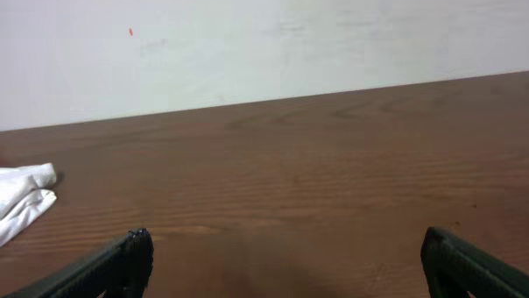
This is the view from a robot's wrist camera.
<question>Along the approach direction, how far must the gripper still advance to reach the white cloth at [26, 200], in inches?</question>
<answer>Estimated 8.2 in.</answer>
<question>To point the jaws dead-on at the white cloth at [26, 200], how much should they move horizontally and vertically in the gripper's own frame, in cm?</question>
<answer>Go 31.7 cm to the left and 14.7 cm down.</answer>
